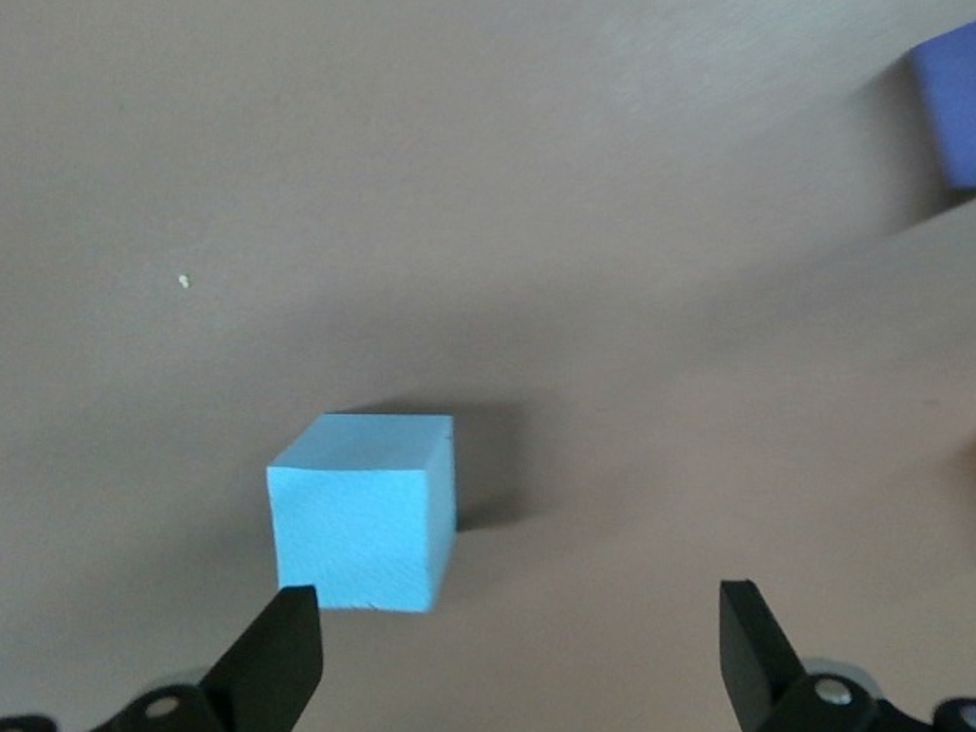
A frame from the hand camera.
Q: After going 10cm forward, am I still short of the blue block at (360, 490)? True or false?
A: false
Q: Gripper needs to face the blue block at (360, 490). What's the shift across and up/down?
A: left by 5.6cm; up by 0.6cm
